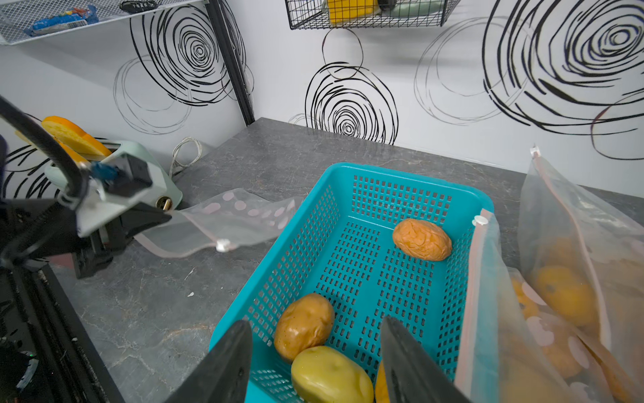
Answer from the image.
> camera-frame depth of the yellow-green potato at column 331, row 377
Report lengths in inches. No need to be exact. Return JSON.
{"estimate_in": 9}
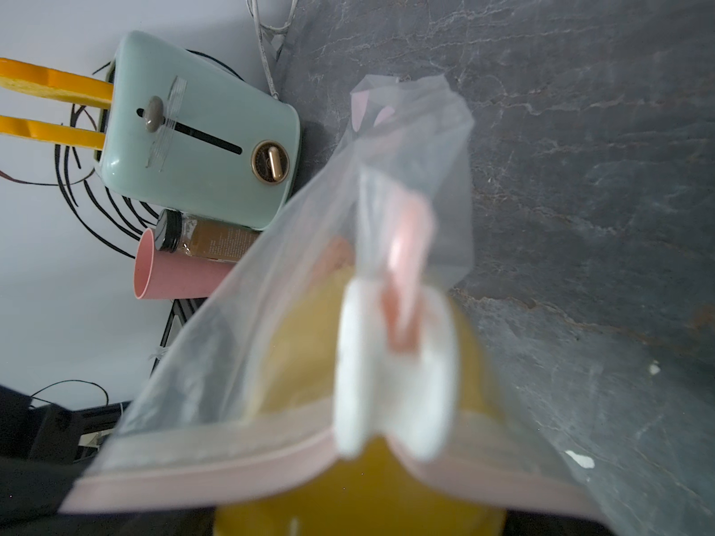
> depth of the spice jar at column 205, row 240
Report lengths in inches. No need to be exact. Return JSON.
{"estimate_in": 13}
